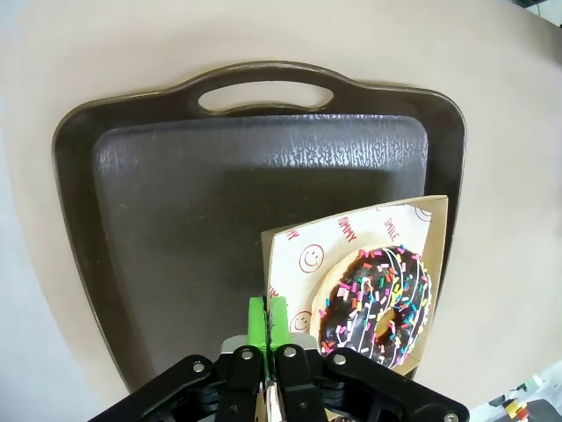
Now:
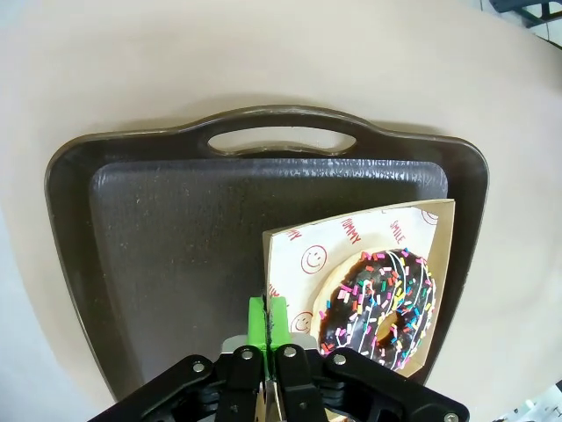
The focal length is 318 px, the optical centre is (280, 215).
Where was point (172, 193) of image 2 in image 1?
[168, 153]
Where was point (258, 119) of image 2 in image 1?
[241, 74]
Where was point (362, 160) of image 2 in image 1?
[341, 115]
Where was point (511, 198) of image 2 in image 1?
[493, 152]
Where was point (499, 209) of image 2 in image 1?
[481, 163]
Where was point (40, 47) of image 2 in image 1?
[45, 32]
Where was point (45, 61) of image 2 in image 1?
[50, 45]
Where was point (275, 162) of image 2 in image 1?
[260, 119]
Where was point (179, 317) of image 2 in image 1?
[178, 276]
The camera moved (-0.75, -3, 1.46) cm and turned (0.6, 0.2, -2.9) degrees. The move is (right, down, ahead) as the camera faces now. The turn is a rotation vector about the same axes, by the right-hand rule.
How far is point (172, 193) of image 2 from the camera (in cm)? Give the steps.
Same point in image 1: (168, 153)
Lens distortion: too large to triangulate
Depth ≈ 19.0 cm
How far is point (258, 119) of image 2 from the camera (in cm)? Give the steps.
Same point in image 1: (241, 74)
Lens distortion: too large to triangulate
Depth ≈ 15.0 cm
